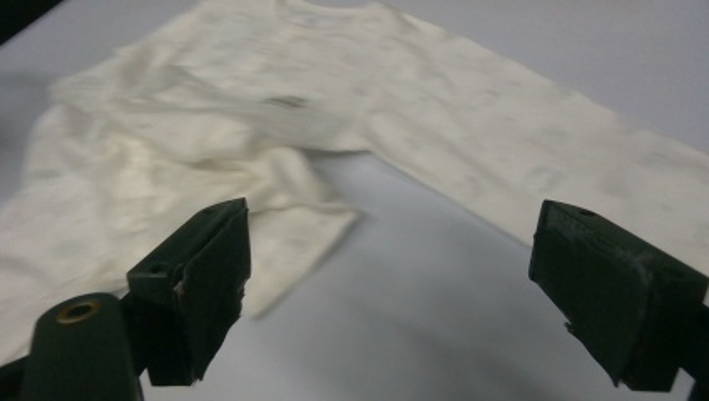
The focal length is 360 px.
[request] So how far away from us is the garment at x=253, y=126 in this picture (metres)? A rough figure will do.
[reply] 0.18m
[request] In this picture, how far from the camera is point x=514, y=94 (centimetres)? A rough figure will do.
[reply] 21cm
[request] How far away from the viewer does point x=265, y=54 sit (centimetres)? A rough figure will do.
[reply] 30cm
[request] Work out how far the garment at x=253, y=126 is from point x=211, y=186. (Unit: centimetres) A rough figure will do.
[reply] 5cm
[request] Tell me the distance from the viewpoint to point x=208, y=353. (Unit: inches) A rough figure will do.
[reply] 3in
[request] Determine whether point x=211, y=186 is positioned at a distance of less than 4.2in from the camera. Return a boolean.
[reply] false
